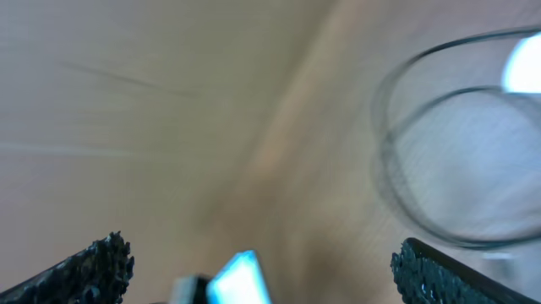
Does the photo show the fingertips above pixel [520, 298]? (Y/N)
Y
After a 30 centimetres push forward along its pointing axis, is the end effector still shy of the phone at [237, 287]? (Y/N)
N
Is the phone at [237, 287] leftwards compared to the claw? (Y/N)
Y
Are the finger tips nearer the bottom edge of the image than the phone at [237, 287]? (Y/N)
N
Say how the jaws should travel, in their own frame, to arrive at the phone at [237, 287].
left 3.5 centimetres, down 20.3 centimetres, forward 14.9 centimetres
